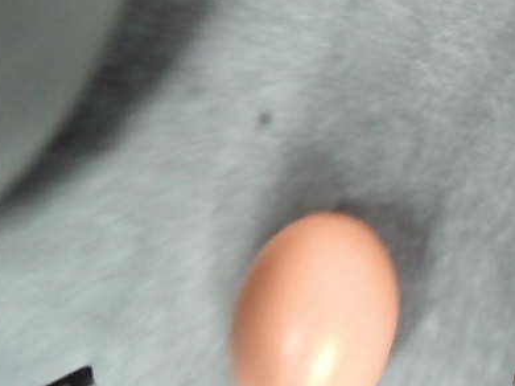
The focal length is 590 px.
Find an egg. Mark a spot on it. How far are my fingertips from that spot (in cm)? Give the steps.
Where the fingertips would meet: pixel (307, 382), depth ≈ 13.4 cm
Egg: pixel (316, 315), depth ≈ 14.6 cm
Forward = object depth − fingertip depth = 14.6 − 13.4 = 1.2 cm
Right of the fingertips ≈ 0.2 cm
Down from the fingertips ≈ -1.4 cm
Straight-line distance = √(forward² + right² + down²) = √(1.2² + 0.2² + (-1.4)²) = 1.9 cm
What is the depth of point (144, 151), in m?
0.18
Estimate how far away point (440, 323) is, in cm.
17.6
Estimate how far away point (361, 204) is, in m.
0.18
